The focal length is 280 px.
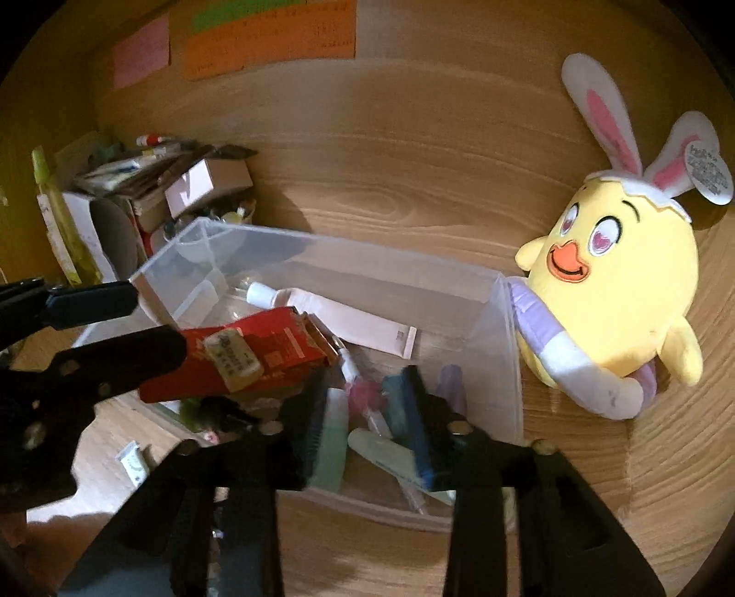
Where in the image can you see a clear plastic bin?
[506,349]

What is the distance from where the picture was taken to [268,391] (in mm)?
165

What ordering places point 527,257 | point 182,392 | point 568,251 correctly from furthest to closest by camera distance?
point 527,257
point 568,251
point 182,392

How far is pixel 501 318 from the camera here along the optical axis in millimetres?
162

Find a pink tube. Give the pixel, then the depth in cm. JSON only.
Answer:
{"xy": [340, 317], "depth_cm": 22.8}

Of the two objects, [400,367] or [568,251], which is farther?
[400,367]

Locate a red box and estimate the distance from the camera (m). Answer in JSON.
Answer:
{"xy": [262, 355], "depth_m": 0.168}

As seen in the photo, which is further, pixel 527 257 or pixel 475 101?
pixel 527 257

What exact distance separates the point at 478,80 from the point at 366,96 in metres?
0.102

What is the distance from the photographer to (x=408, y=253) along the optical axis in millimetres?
193

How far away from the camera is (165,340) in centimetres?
8.6

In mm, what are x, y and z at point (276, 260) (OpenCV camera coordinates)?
(-71, -37, 224)

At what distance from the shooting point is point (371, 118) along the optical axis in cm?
22.0

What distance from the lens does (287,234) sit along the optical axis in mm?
203

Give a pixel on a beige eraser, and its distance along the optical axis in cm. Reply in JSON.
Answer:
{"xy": [234, 358], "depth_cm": 15.4}

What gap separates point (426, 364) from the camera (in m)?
0.214

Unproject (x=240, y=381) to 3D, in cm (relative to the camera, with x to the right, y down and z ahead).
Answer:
(-6.9, 4.4, 14.7)

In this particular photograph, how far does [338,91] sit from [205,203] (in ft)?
0.571

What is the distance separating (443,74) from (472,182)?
0.350 feet

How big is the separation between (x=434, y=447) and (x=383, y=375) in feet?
0.427

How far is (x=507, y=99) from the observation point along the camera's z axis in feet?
0.562
